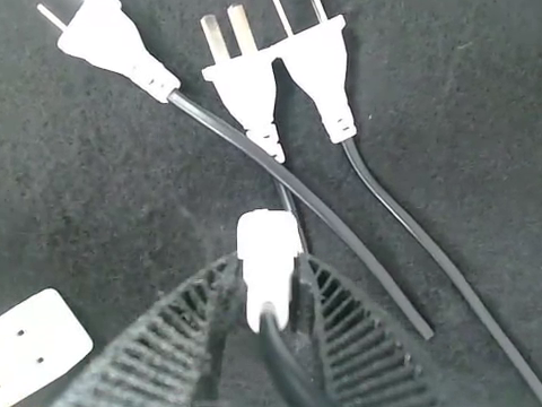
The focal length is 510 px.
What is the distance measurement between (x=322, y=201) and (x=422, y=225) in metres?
0.04

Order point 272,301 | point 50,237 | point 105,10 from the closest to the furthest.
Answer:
point 272,301 → point 105,10 → point 50,237

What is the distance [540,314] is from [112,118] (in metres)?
0.17

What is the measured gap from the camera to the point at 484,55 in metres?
0.17

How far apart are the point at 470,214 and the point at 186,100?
10.6cm

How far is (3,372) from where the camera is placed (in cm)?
20.5

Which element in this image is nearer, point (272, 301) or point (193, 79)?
point (272, 301)

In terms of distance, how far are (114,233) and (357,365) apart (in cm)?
12.9

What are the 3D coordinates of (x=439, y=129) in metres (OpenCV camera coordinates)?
(0.058, -0.025, 0.174)

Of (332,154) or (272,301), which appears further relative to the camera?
(332,154)

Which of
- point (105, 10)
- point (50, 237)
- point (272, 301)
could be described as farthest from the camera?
point (50, 237)

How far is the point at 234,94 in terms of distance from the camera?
172mm

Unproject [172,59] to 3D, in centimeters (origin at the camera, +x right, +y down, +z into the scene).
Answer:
(-3.4, -5.0, 18.0)

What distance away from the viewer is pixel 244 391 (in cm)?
20.1

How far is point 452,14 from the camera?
0.17 meters

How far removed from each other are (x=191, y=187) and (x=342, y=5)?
82 mm

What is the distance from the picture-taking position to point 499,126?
171 millimetres

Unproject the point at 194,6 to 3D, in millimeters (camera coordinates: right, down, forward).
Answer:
(-26, -67, 176)

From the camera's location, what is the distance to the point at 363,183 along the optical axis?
0.592 ft

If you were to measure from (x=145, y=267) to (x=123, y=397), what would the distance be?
0.11 metres

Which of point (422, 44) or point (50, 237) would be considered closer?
point (422, 44)

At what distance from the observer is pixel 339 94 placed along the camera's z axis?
0.17m

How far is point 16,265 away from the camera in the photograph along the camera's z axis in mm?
202
